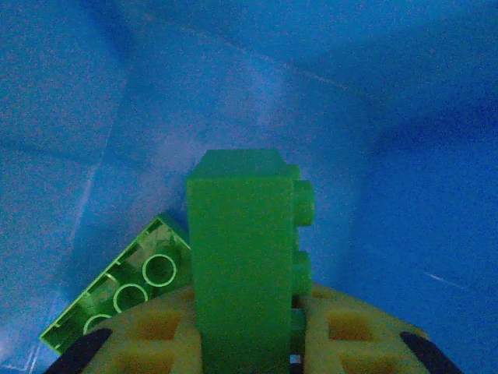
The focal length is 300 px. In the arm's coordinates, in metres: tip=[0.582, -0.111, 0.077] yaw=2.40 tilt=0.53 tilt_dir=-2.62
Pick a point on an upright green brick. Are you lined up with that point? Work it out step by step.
Upright green brick: pixel (241, 249)
Spot straight below the gripper: (252, 297)
Offset right in the image ≈ -0.008 m
Offset up in the image ≈ 0.021 m
Image right, in the arm's axes = (cos(yaw), sin(yaw)) = (cos(2.40), sin(2.40)) = (-0.737, 0.675)
Image up, in the arm's axes = (-sin(yaw), cos(yaw)) = (-0.675, -0.737)
Move = offset right × image right + offset up × image up = -0.008 × (-0.737, 0.675) + 0.021 × (-0.675, -0.737) = (-0.008, -0.021) m
Target = tip + move = (0.582, -0.111) + (-0.008, -0.021) = (0.574, -0.132) m
Distance to move = √((-0.008)² + (-0.021)²) = 0.022 m
Lined up (within 0.02 m)? 0.022 ≥ 0.02, so no
